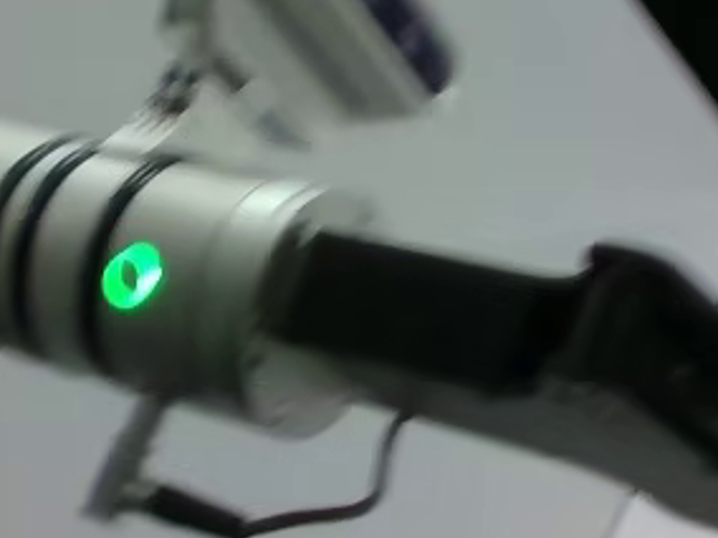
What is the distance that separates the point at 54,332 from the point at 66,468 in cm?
37.8

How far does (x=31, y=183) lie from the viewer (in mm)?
389

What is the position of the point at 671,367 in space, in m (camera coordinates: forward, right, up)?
(0.302, 0.061, -0.019)

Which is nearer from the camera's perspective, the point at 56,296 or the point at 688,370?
the point at 688,370

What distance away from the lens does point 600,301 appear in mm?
299

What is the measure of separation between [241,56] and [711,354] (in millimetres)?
170

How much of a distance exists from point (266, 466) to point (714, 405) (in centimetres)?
53.0

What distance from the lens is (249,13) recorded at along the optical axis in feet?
1.345

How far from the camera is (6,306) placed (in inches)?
15.25

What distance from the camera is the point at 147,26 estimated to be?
2.555ft

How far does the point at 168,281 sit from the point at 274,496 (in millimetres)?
467

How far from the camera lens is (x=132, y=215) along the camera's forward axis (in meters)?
0.374

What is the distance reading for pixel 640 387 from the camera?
0.300m

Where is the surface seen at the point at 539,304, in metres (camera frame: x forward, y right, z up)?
(0.313, 0.037, -0.007)

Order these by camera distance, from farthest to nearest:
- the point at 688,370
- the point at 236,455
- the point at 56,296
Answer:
1. the point at 236,455
2. the point at 56,296
3. the point at 688,370

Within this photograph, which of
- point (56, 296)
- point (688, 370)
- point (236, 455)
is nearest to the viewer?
point (688, 370)

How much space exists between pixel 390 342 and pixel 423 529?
56.1cm

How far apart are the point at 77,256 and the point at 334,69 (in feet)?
0.304

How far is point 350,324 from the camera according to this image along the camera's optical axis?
0.338 m

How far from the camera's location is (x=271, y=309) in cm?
35.1

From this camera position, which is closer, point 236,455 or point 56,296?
point 56,296

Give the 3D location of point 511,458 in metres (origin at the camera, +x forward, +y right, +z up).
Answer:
(0.914, 0.091, -0.113)
